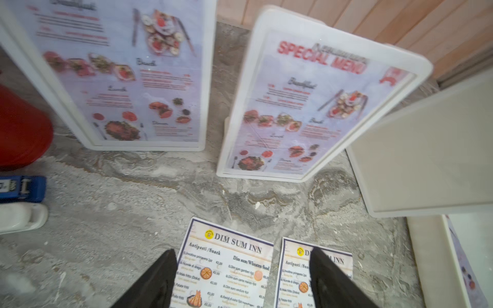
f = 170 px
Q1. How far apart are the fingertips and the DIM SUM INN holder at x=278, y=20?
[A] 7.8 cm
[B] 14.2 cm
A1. B

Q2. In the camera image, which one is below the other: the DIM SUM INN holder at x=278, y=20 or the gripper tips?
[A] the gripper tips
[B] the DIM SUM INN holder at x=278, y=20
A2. A

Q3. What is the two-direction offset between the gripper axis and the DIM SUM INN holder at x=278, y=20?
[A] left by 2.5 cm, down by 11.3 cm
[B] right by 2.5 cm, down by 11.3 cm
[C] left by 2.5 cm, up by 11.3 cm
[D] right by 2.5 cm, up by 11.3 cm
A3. D

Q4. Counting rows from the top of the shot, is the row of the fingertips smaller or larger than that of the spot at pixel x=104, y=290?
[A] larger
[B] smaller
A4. B

